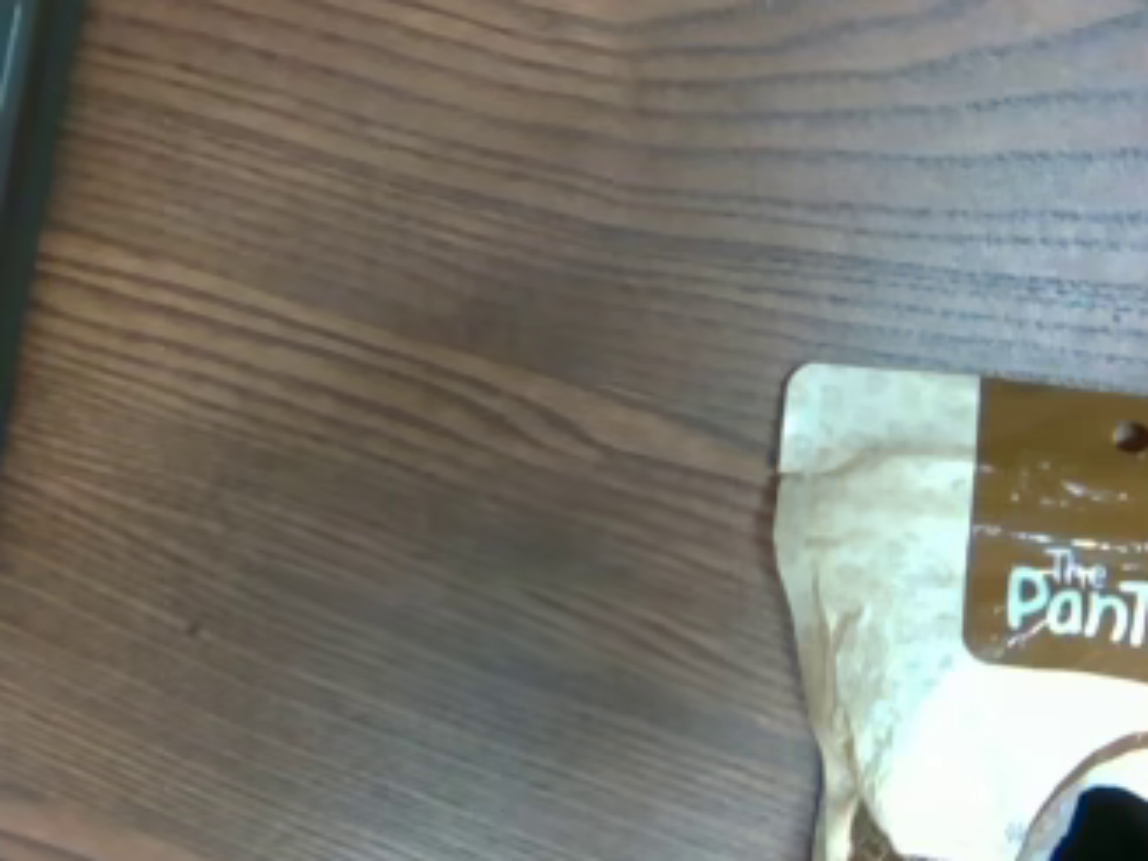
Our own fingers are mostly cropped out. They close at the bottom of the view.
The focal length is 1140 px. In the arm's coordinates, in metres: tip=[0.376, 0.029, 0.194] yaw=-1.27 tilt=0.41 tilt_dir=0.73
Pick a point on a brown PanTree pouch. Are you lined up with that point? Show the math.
Brown PanTree pouch: pixel (1142, 593)
Going straight down, the gripper lands at: (644, 504)
Error right in the image ≈ 0.110 m
Error up in the image ≈ -0.013 m
Image right, in the arm's axes = (cos(yaw), sin(yaw)) = (cos(-1.27), sin(-1.27)) = (0.296, -0.955)
Image up, in the arm's axes = (-sin(yaw), cos(yaw)) = (0.955, 0.296)
Move = error right × image right + error up × image up = 0.110 × (0.296, -0.955) + (-0.013) × (0.955, 0.296) = (0.020, -0.109) m
Target = tip + move = (0.376, 0.029) + (0.020, -0.109) = (0.396, -0.080) m
Distance to move = √(0.020² + (-0.109)²) = 0.111 m
Lined up (within 0.02 m)? 0.111 ≥ 0.02, so no
